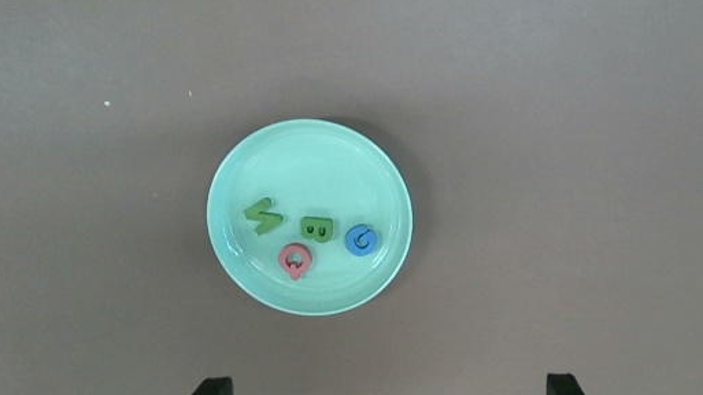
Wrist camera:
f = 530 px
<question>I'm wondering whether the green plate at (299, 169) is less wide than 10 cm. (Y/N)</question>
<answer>N</answer>
